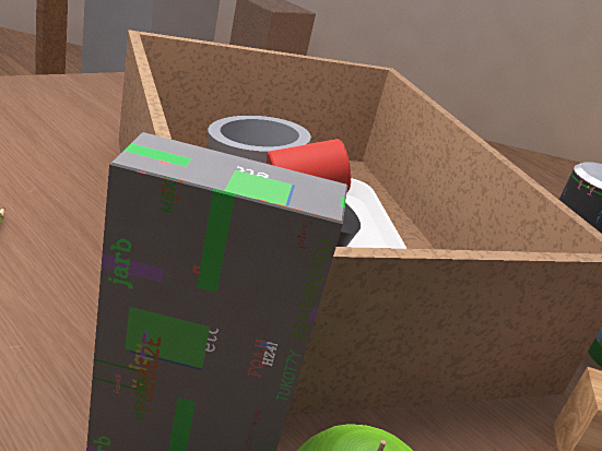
distance camera the box at pixel (203,315)
Answer in inches.
Answer:
Approximately 10.5 inches.
Let me know the depth of the surface at (365,135). Answer in inches.
Answer:
Approximately 30.1 inches.
From the surface at (228,317), how far is the surface at (98,438)? Answer in inches.
Answer:
Approximately 4.1 inches.
i need the depth for the surface at (228,317)
Answer in inches.
Answer:
Approximately 10.5 inches.
What's the depth of the surface at (167,324) in this frame? Answer in inches.
Answer:
Approximately 10.7 inches.
Which is at a greater distance from the camera, the surface at (73,320) or the surface at (90,250)?
Answer:
The surface at (90,250).
How far away does the surface at (98,438) sit from the point where this was shot? Answer in inches.
Answer:
Approximately 12.2 inches.
